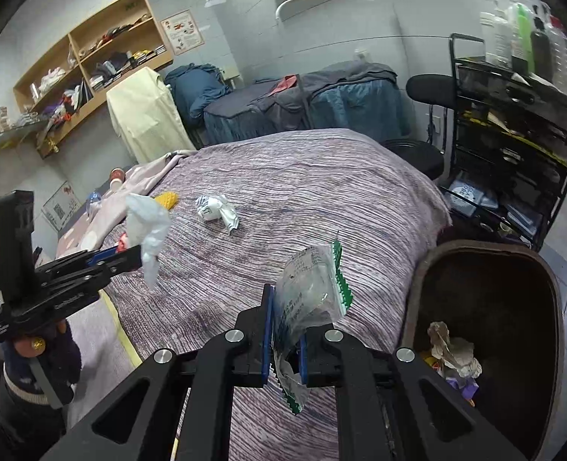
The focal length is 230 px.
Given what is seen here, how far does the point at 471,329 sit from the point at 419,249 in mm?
247

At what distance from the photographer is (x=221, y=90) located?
6.593 ft

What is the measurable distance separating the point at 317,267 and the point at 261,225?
0.661 feet

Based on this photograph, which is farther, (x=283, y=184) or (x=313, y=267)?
(x=283, y=184)

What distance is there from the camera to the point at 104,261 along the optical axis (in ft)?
0.504

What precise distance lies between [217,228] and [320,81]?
72.6cm

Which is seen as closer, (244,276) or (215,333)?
(215,333)

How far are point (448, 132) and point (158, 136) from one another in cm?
168.0

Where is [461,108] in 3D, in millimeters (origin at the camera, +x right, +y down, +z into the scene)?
(428, -299, 380)

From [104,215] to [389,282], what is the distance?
731mm

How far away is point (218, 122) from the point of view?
1.520m

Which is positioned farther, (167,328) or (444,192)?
(444,192)

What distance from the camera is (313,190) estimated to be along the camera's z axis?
0.842ft

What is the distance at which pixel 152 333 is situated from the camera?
0.219 meters

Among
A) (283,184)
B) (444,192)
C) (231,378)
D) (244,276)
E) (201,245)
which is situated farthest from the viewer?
(444,192)

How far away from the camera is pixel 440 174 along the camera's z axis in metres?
0.639

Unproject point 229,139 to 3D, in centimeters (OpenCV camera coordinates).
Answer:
(-38.1, -63.9, 151.7)

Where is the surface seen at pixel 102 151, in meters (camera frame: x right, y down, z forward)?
(-1.679, -0.743, 1.589)

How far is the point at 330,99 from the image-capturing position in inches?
27.97

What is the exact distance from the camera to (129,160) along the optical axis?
1787mm

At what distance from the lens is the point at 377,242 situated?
7.63 inches

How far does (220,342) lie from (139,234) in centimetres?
13.8

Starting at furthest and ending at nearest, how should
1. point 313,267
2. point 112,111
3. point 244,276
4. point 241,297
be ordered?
point 112,111
point 244,276
point 241,297
point 313,267
